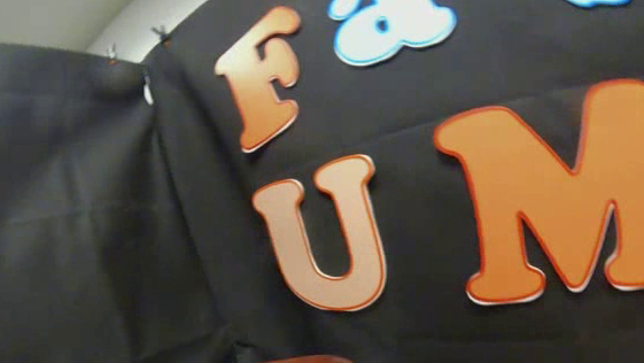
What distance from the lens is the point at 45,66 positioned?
0.75 metres

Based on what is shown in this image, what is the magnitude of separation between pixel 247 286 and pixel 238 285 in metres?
0.03

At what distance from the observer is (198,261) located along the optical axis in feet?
2.90

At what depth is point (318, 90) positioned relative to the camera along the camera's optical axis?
65.9cm

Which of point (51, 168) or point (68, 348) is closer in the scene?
point (68, 348)

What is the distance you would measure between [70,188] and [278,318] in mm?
573

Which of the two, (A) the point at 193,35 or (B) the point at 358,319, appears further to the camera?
(A) the point at 193,35

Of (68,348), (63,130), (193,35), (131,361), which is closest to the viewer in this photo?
(68,348)

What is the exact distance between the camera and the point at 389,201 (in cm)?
58.1

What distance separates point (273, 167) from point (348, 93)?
22.7 centimetres

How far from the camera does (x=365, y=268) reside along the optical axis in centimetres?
59.6

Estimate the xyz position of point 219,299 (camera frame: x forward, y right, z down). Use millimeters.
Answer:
(840, -250, 328)

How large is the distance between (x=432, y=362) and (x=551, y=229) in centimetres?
30.9

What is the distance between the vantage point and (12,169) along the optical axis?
0.58 meters

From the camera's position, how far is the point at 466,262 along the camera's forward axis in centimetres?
50.7

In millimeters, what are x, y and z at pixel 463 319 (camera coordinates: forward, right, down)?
(502, 227, 225)

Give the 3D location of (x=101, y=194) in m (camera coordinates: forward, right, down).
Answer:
(0.742, -0.503, 0.015)

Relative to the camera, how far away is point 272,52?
0.71 m

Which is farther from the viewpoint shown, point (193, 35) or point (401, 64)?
point (193, 35)

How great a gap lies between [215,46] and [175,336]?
0.80m

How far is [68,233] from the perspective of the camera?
24.97 inches

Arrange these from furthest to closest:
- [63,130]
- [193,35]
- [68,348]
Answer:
1. [193,35]
2. [63,130]
3. [68,348]

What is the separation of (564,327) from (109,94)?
1169 mm
